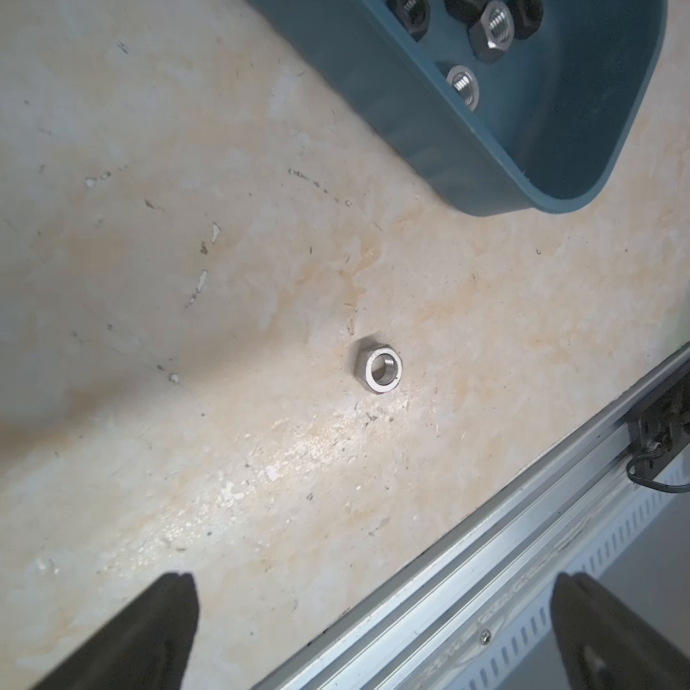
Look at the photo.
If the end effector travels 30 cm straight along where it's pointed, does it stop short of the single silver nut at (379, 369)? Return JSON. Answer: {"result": false}
